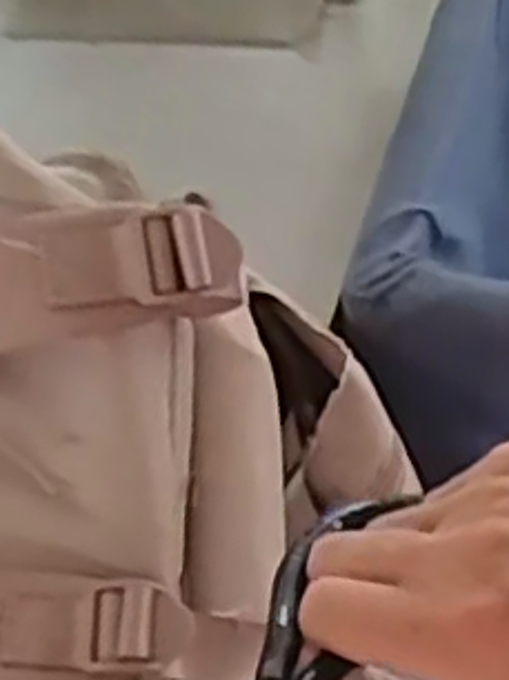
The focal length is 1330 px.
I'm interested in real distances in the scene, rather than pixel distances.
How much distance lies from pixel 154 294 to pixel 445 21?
1.365ft

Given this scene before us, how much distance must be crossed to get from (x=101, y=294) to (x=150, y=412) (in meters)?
0.057

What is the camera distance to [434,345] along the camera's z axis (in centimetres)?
69.3

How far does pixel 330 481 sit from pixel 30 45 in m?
0.411

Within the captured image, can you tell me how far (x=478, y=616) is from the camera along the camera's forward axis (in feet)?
1.072

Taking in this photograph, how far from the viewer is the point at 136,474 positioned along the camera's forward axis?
49.5 cm

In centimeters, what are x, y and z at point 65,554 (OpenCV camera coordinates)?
(-6.9, 7.8, 48.4)

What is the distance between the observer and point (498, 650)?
0.327m

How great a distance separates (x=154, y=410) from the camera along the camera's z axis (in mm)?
505

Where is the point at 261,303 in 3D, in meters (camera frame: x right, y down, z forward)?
(0.003, -0.016, 0.626)

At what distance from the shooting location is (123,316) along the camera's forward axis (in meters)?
0.469

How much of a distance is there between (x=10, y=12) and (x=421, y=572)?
62.2cm

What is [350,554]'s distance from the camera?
1.192 ft

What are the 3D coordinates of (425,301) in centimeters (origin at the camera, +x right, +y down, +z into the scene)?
(8.7, -1.9, 67.9)

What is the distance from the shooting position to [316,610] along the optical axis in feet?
1.164

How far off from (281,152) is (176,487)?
371 mm

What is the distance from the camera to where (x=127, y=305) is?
46.8 cm
